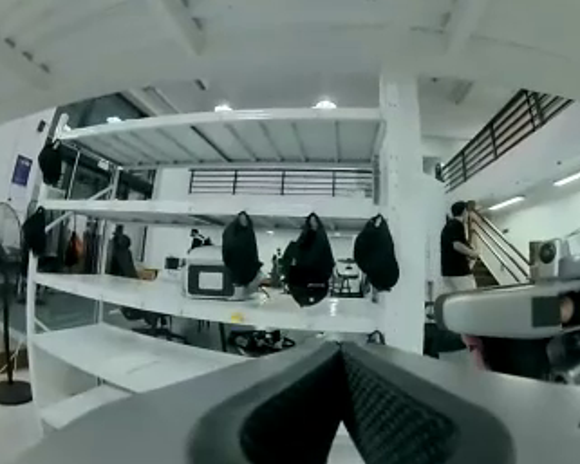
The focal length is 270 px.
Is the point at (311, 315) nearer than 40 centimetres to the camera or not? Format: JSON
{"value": false}
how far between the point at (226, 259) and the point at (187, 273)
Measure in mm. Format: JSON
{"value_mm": 409}
